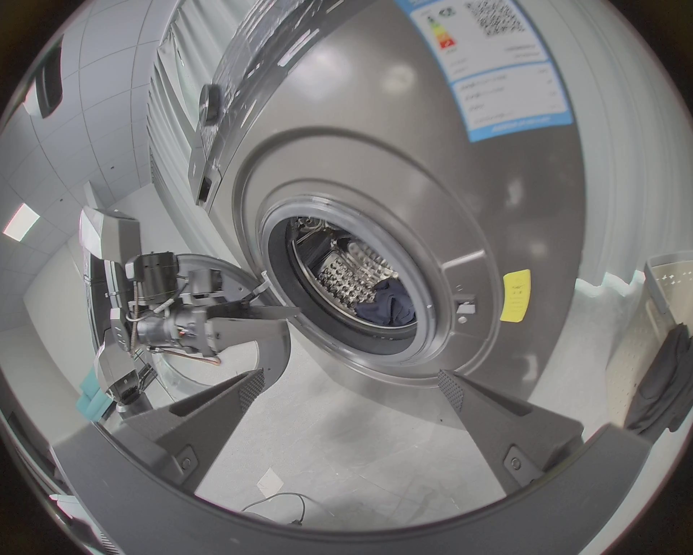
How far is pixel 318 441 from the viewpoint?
0.50 meters

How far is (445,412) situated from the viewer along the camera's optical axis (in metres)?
0.33

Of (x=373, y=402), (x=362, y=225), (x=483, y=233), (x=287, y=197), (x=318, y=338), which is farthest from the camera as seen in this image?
(x=373, y=402)

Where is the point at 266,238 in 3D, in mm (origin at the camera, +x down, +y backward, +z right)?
(-63, -291, -133)

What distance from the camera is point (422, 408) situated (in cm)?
37.9

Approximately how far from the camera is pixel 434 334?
0.688 feet

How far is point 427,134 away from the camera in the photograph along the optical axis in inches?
3.74

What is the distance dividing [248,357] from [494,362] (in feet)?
1.70

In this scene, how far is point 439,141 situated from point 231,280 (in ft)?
1.36

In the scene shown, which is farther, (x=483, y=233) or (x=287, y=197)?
(x=287, y=197)

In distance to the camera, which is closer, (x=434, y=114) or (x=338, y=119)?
(x=434, y=114)

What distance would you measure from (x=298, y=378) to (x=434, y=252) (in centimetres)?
85.7

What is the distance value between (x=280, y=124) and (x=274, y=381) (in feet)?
1.89

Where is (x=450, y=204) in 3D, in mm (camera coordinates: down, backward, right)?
(-51, -118, 73)

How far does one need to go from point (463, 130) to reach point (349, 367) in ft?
1.55

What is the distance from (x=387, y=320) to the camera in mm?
407

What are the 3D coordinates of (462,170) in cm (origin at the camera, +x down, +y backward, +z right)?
(-6.7, -9.8, 7.3)

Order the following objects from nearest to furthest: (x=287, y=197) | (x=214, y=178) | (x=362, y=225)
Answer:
(x=362, y=225), (x=287, y=197), (x=214, y=178)

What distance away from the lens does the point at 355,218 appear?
0.573ft

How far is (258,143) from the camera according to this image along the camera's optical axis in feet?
0.55

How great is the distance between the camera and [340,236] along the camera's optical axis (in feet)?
2.08

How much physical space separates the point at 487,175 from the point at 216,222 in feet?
1.59
